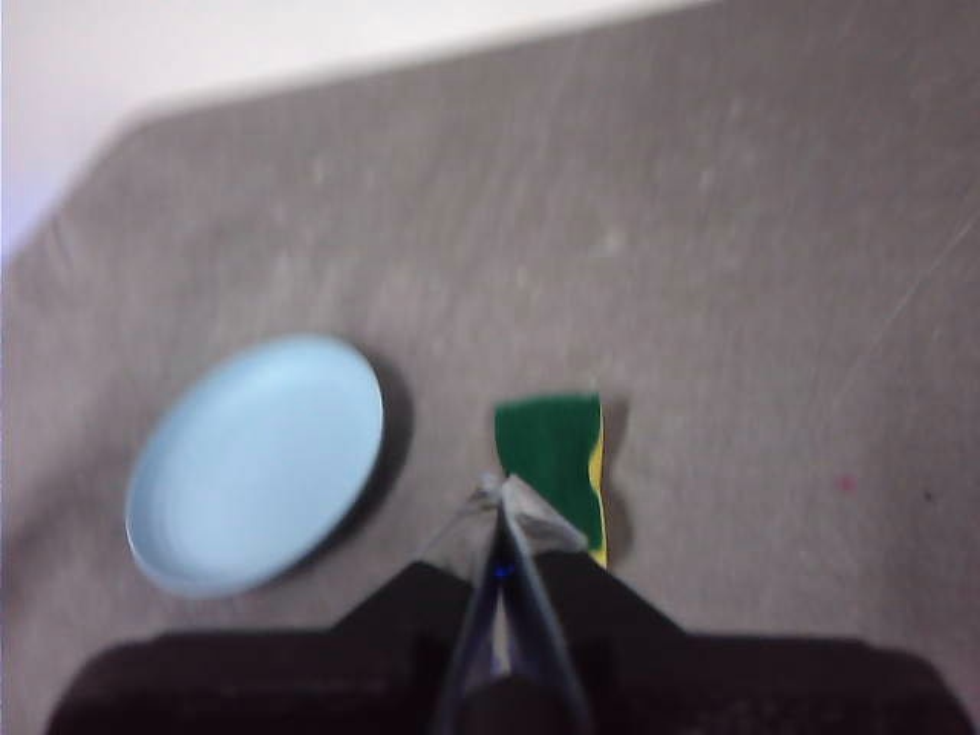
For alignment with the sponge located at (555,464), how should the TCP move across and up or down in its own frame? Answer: right by 1.2 inches, down by 4.9 inches
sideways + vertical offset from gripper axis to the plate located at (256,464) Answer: left by 7.0 inches, down by 7.0 inches
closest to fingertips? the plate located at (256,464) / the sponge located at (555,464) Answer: the sponge
